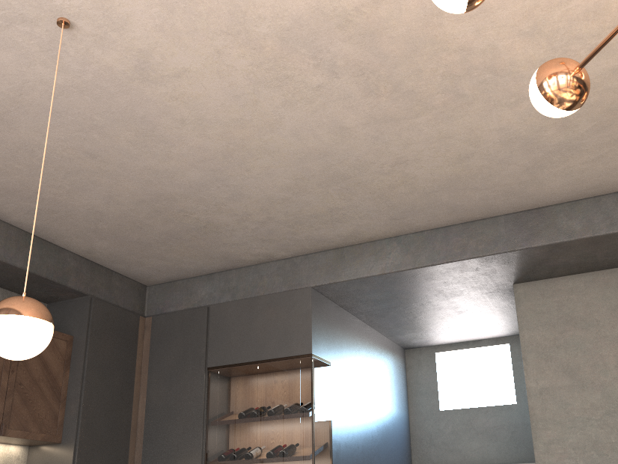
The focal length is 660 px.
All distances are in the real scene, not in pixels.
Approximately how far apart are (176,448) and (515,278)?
3126 mm

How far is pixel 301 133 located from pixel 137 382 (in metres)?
3.07

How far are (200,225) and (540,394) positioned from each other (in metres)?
2.93

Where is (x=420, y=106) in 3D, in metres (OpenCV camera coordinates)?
(0.61, -0.68, 3.66)

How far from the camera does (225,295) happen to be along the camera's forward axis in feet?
19.0

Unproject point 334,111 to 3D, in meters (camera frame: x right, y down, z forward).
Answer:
(0.14, -0.66, 3.70)

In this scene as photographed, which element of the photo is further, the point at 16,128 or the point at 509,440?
the point at 509,440

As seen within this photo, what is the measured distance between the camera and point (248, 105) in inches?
143

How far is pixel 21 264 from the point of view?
498cm

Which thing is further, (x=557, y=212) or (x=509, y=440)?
(x=509, y=440)

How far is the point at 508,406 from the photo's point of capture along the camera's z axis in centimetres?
667

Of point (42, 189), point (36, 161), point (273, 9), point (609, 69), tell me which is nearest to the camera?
point (273, 9)

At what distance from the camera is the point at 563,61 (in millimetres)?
2142

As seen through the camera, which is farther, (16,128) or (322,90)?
(16,128)

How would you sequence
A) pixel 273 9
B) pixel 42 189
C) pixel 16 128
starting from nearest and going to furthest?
pixel 273 9 < pixel 16 128 < pixel 42 189

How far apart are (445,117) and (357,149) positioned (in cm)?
58

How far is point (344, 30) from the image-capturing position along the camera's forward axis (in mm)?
3117

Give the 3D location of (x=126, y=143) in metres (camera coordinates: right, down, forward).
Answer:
(-1.07, -0.52, 3.98)

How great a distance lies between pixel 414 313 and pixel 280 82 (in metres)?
3.30

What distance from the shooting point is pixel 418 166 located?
4.25m

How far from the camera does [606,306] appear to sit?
198 inches

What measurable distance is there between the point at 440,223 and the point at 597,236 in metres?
1.12

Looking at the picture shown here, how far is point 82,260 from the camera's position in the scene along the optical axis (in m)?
5.56
